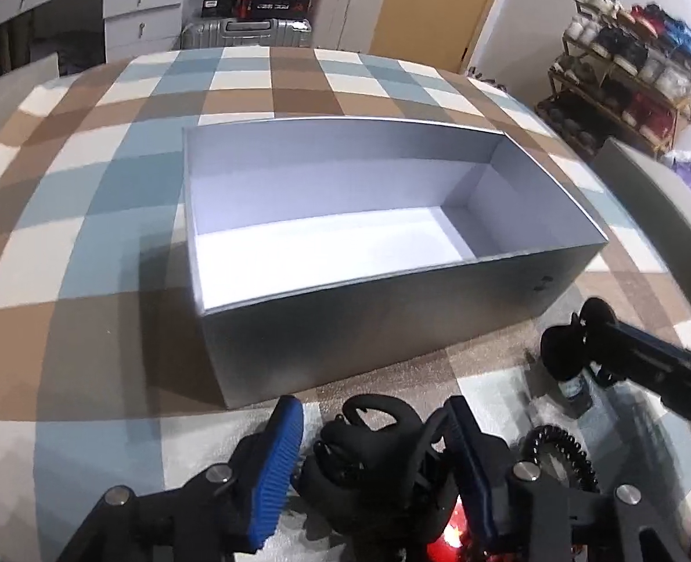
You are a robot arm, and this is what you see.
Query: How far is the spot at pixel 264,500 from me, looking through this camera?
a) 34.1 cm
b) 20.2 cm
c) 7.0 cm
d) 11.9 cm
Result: c)
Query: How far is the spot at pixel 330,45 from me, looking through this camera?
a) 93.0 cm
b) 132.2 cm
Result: b)
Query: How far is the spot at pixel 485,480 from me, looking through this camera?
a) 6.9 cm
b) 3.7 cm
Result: a)
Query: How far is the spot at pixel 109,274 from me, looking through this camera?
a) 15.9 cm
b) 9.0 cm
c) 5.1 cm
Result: a)
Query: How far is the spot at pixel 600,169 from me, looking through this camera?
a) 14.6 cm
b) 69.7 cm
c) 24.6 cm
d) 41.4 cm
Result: d)
